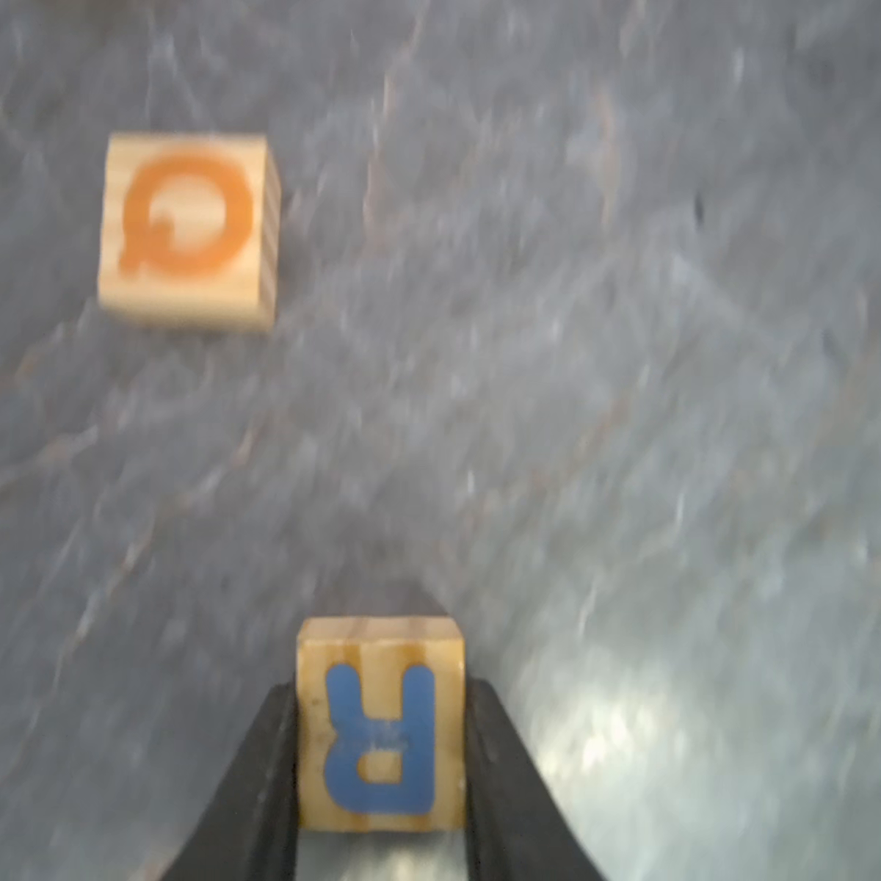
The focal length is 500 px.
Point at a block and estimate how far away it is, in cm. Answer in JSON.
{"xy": [379, 680], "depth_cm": 8.4}
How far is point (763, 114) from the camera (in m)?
0.10
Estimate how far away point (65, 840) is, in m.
0.10
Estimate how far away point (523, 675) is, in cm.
9.9
